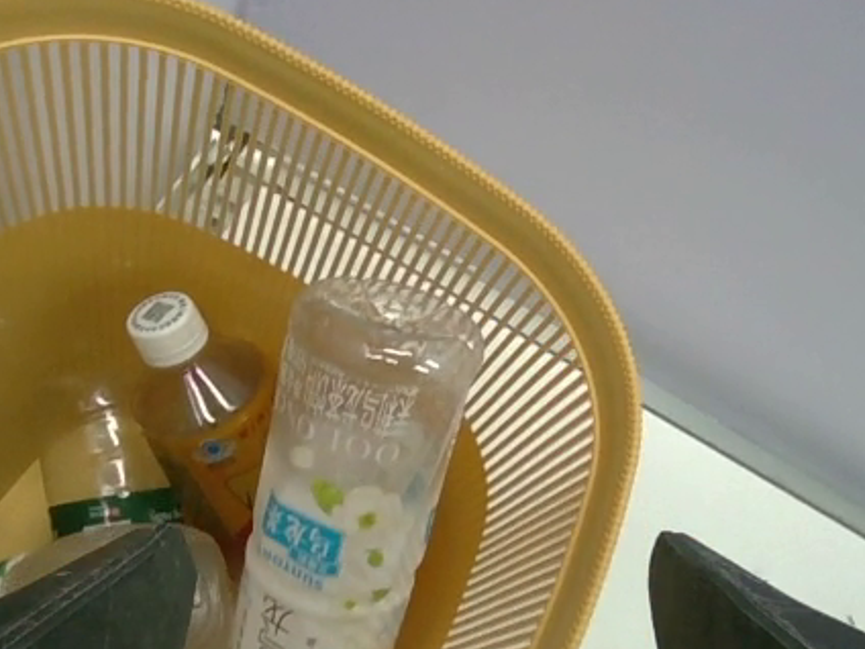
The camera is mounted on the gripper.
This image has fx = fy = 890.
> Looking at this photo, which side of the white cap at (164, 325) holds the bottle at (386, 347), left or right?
right
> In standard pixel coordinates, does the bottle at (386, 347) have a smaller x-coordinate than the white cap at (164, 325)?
no
